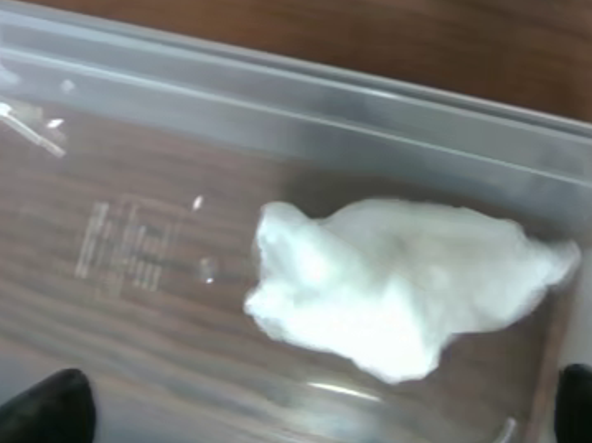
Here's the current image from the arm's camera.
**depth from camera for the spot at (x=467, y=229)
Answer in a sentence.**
The spot at (x=467, y=229) has a depth from the camera of 7.6 in.

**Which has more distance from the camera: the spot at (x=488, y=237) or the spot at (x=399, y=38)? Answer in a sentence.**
Of the spot at (x=399, y=38) and the spot at (x=488, y=237), the more distant from the viewpoint is the spot at (x=399, y=38).

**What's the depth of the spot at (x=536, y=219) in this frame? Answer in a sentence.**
Seen from the camera, the spot at (x=536, y=219) lies at a depth of 8.5 in.

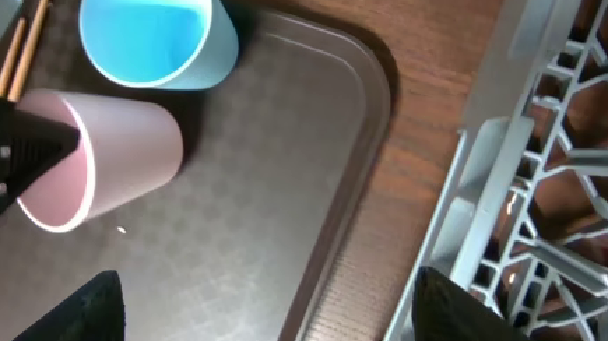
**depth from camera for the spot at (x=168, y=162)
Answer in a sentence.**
The spot at (x=168, y=162) has a depth from the camera of 11.6 in.

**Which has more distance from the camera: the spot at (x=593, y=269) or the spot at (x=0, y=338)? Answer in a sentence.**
Of the spot at (x=0, y=338) and the spot at (x=593, y=269), the more distant from the viewpoint is the spot at (x=0, y=338).

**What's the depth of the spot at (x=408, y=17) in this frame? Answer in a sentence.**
Seen from the camera, the spot at (x=408, y=17) lies at a depth of 11.5 in.

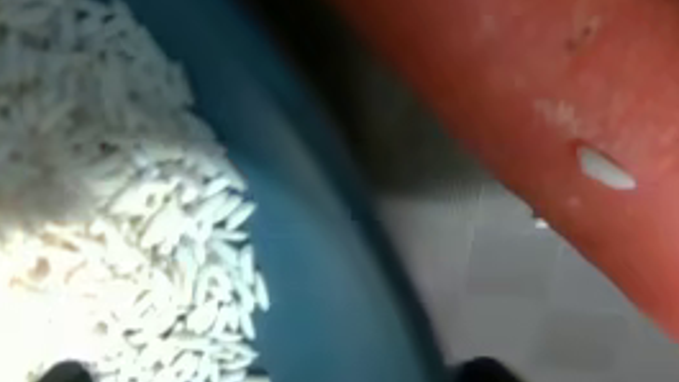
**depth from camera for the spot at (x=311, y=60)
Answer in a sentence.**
The spot at (x=311, y=60) has a depth from the camera of 4.2 in.

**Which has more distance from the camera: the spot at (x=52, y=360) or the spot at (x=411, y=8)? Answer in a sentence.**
Of the spot at (x=411, y=8) and the spot at (x=52, y=360), the more distant from the viewpoint is the spot at (x=52, y=360).

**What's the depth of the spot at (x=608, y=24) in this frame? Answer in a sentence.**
Seen from the camera, the spot at (x=608, y=24) lies at a depth of 3.1 in.

